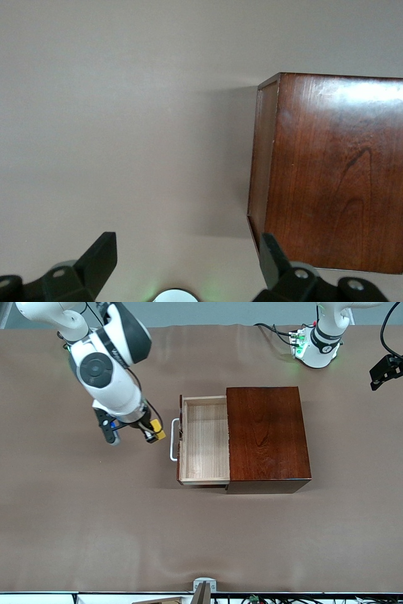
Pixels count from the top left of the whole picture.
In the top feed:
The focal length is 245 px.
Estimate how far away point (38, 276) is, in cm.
71.8
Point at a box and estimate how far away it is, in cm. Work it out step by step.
Position in the image: (333, 182)
Edge pixels: (323, 267), (333, 75)
Span in the image = sqrt((333 - 323)**2 + (267 - 75)**2) = 192 px
Physical span ~ 33.9 cm
Depth = focal length * physical span / span in the image = 245 * 33.9 / 192 = 43.3 cm
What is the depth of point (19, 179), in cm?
67.0
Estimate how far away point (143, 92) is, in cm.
61.4
